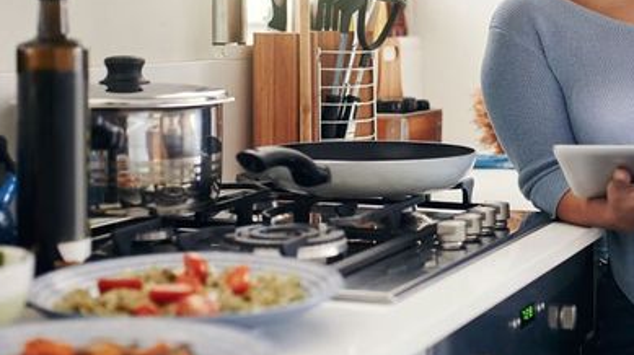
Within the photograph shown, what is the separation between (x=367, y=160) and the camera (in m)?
1.70

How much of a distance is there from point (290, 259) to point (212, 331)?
0.94 ft

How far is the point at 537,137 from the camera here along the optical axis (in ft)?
5.40

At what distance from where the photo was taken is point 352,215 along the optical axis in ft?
5.18

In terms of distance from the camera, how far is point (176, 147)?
151 cm

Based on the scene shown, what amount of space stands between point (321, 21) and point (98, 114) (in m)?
0.99

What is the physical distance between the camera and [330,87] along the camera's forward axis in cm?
222

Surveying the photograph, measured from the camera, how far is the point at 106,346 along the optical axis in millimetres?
872

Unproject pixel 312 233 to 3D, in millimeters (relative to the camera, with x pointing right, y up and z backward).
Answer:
(-5, -65, -1410)

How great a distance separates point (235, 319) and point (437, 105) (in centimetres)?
232

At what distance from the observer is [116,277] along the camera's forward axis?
1159mm

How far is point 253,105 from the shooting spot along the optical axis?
86.2 inches

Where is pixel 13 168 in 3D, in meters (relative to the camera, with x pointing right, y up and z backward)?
(-0.36, 0.01, -1.46)

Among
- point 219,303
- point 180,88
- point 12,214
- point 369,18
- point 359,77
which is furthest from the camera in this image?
point 369,18

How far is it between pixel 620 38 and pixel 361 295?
66cm

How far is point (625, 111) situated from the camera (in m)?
1.62

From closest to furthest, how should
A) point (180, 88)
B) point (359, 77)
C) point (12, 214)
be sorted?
point (12, 214)
point (180, 88)
point (359, 77)

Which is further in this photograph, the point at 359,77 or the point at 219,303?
the point at 359,77

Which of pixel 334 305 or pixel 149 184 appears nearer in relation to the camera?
pixel 334 305

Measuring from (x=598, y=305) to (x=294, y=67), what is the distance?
729mm

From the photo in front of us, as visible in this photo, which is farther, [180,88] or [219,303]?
[180,88]

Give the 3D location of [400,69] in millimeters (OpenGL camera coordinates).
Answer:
(207, 271, -2991)

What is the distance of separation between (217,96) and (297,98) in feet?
1.91
